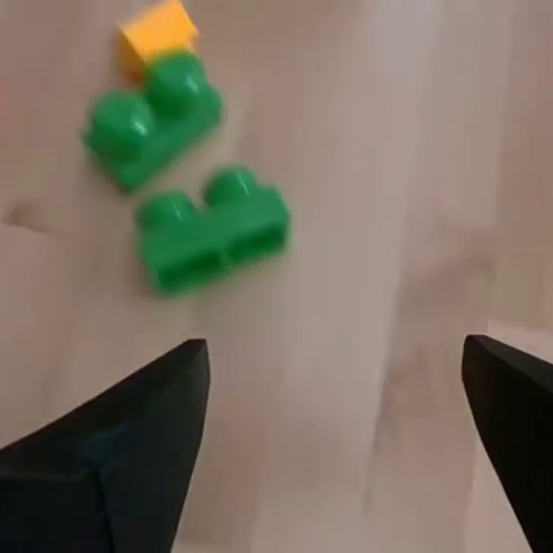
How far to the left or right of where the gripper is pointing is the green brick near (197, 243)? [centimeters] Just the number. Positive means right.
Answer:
-4.5
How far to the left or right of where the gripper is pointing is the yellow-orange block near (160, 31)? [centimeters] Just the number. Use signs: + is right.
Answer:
-6.7
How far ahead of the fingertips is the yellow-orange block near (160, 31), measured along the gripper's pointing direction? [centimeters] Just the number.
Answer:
16.0
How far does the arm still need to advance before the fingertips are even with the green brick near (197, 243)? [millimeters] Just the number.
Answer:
97
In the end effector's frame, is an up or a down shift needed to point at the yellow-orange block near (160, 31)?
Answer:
up
